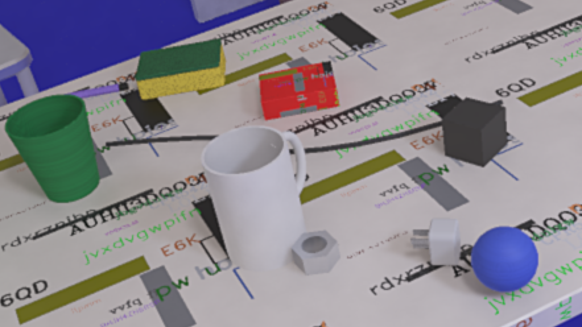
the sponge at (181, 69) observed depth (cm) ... 117.2
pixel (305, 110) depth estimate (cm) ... 109.3
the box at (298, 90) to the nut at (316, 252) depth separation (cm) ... 20.9
